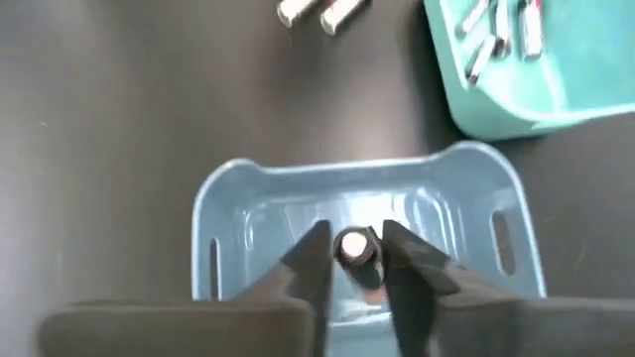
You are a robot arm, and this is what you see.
From the camera's view, the silver battery located at (331, 15) is not on which side of the small battery located at (530, 24): left or right?
(A) left (B) right
Answer:
B
Would moving the silver battery located at (331, 15) rightward in the camera view bring it horizontally closer to the small battery located at (530, 24)?
(A) yes (B) no
Answer:
A
Does a leftward nudge carry the teal tray located at (541, 95) toward the centre or away from the centre of the image?
(A) toward the centre (B) away from the centre
Answer:
A
If the blue tray located at (440, 192) were slid straight up to the top edge of the photo, would it still be in the left half?
(A) no (B) yes
Answer:
A
